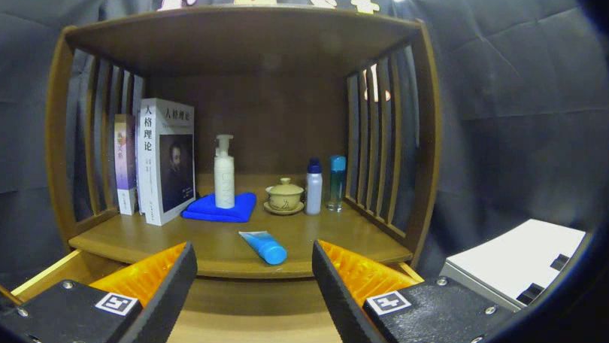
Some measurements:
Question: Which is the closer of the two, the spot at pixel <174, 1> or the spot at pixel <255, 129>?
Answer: That would be the spot at pixel <255, 129>.

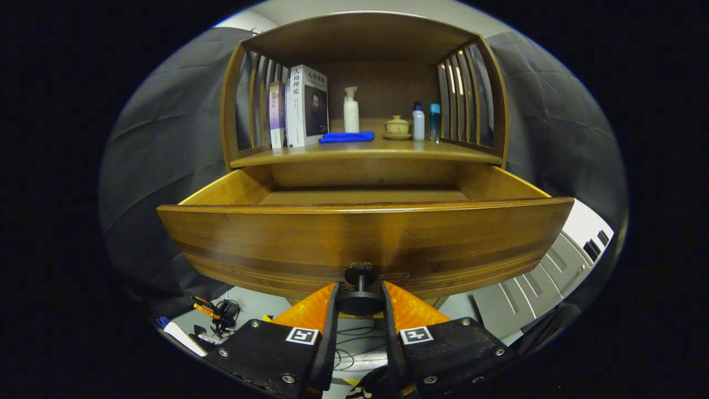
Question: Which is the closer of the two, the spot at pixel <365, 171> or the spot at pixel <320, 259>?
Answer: That would be the spot at pixel <320, 259>.

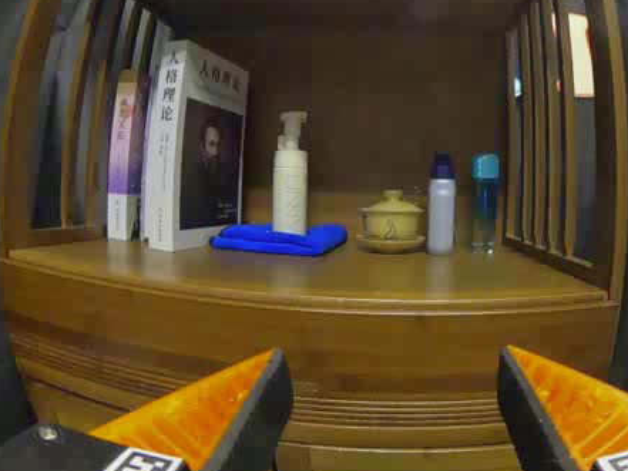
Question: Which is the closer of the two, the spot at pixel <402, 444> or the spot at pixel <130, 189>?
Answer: That would be the spot at pixel <402, 444>.

